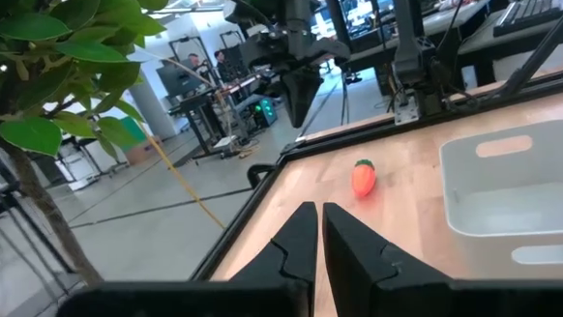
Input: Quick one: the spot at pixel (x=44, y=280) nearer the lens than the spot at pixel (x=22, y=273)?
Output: Yes
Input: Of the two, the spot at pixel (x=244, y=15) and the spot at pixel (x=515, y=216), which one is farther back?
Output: The spot at pixel (x=244, y=15)
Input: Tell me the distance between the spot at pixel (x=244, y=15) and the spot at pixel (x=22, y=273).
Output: 397.1 centimeters
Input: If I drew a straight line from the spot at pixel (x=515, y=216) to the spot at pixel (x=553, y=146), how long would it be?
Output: 9.2 centimeters
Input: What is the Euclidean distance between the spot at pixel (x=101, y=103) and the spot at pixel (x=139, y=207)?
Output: 404.8 centimeters
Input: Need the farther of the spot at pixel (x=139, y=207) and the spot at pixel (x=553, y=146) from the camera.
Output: The spot at pixel (x=139, y=207)
